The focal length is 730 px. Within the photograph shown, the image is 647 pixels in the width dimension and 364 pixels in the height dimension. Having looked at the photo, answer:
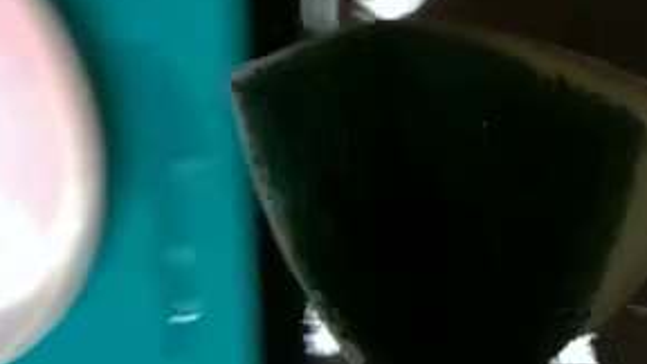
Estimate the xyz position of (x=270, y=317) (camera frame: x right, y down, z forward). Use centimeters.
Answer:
(-1.5, 4.2, 23.9)

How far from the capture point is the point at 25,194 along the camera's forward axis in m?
0.27

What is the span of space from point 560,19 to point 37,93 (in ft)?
0.55

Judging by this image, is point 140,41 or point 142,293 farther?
point 142,293

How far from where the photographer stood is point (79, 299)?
10.98 inches

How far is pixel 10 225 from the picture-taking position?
0.891 ft

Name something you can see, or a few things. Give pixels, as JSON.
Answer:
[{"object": "green sponge", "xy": [470, 167]}]

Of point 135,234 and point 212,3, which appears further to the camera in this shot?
point 135,234

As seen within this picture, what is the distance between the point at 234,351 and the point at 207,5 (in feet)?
0.40

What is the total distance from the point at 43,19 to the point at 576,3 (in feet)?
0.54

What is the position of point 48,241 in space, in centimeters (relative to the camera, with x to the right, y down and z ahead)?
(-9.2, 1.9, 27.0)

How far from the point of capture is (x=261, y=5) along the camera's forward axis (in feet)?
0.65

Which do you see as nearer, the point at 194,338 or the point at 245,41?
the point at 245,41

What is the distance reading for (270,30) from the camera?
0.20 meters

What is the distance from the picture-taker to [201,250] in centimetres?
25.9

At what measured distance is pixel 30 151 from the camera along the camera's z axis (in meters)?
0.26

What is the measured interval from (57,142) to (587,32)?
0.569 ft

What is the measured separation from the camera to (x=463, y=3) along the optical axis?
0.677ft
